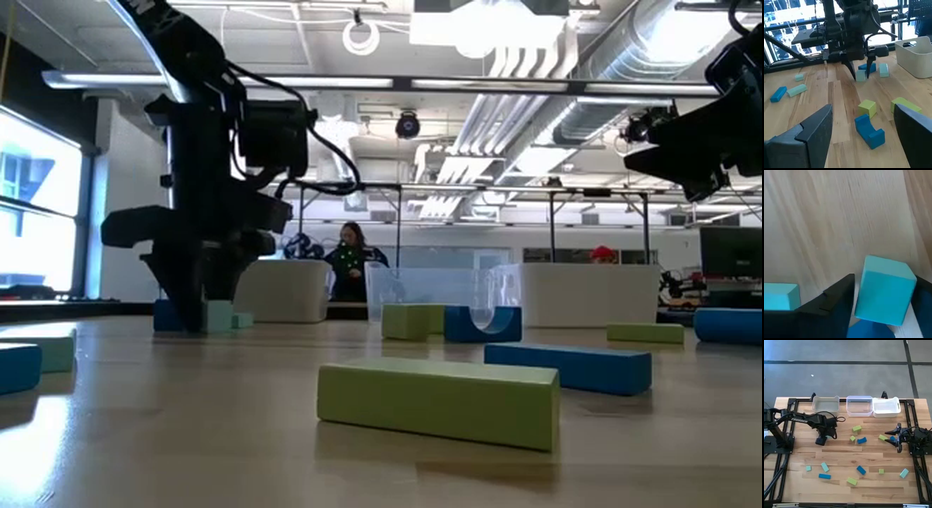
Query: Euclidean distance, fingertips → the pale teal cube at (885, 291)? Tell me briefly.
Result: Something like 2.9 cm.
